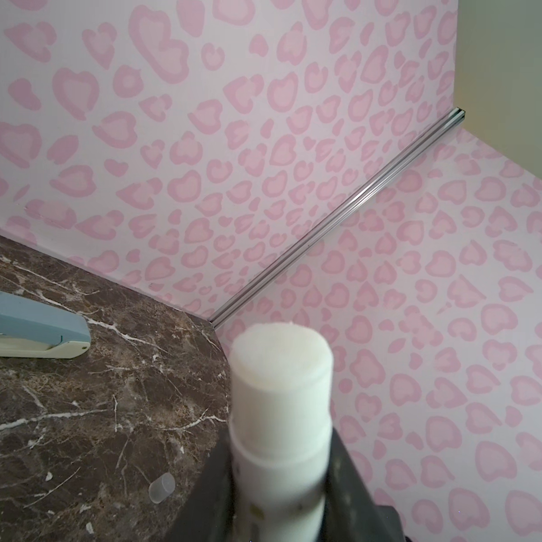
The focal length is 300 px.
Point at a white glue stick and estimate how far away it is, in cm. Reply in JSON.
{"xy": [281, 360], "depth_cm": 6.6}
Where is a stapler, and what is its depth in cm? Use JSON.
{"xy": [10, 326], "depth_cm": 33.8}
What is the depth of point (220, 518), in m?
0.066
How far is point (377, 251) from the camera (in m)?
0.871
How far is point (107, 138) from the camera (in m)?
0.498
